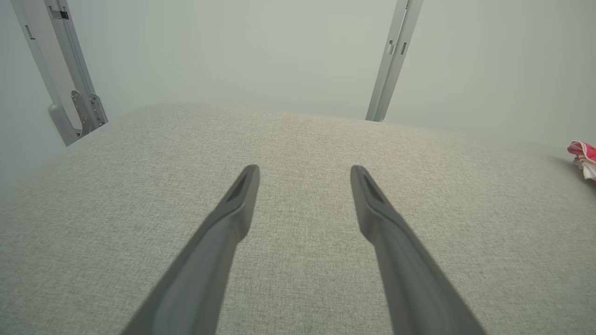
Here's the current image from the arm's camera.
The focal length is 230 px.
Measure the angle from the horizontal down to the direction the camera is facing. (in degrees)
40
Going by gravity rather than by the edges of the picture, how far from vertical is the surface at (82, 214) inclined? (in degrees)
90
